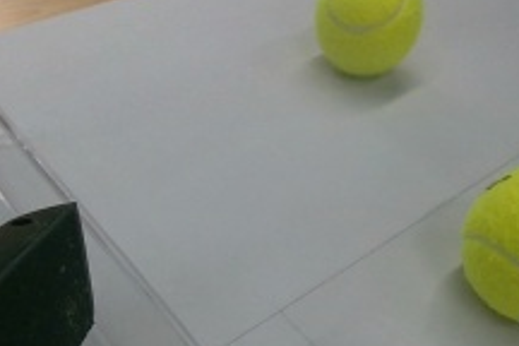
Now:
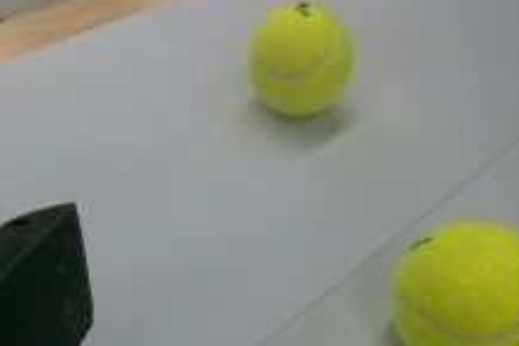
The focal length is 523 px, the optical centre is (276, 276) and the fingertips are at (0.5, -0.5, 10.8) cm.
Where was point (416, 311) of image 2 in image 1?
[493, 245]
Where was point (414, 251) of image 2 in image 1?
[491, 189]
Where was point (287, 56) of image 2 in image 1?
[358, 9]
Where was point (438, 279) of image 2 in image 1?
out of view
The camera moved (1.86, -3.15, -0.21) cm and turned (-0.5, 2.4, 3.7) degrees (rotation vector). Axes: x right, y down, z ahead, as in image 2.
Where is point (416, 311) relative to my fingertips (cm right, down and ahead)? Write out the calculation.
In image 1: (493, 245)
Lens distortion: small
With the camera's turn undone = (493, 245) rotated by (0.5, -2.4, -3.7) degrees = (465, 228)
Disparity in y = 228 - 311 = -83 px
Pixels from centre = 228 - 276 = -48 px
Depth = (focal length * move down - pixels from centre * move ahead) / disparity = (523 * (-3.15) - (-48) * (-0.21)) / (-83) = (-1647.45 - 10.08) / (-83) = -1657.53 / (-83) = 20.0 cm
Right of the camera = (x - centre x) * depth / focal length = (416 - 276) * 20.0 / 523 = 5.4 cm
Down from the camera = (y - centre y) * depth / focal length = (311 - 276) * 20.0 / 523 = 1.3 cm
Offset = (right, down, depth) - fingertips = (5.4, 1.3, 20.0) - (0.5, -0.5, 10.8) = (4.9, 1.8, 9.2) cm
Between the fingers? no
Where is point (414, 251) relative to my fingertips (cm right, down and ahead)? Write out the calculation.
In image 1: (491, 189)
Lens distortion: small
With the camera's turn undone = (491, 189) rotated by (0.5, -2.4, -3.7) degrees = (460, 173)
Disparity in y = 173 - 251 = -78 px
Pixels from centre = 173 - 276 = -103 px
Depth = (focal length * move down - pixels from centre * move ahead) / disparity = (523 * (-3.15) - (-103) * (-0.21)) / (-78) = (-1647.45 - 21.63) / (-78) = -1669.08 / (-78) = 21.4 cm
Right of the camera = (x - centre x) * depth / focal length = (414 - 276) * 21.4 / 523 = 5.6 cm
Down from the camera = (y - centre y) * depth / focal length = (251 - 276) * 21.4 / 523 = -1.0 cm
Offset = (right, down, depth) - fingertips = (5.6, -1.0, 21.4) - (0.5, -0.5, 10.8) = (5.1, -0.5, 10.6) cm
Between the fingers? no
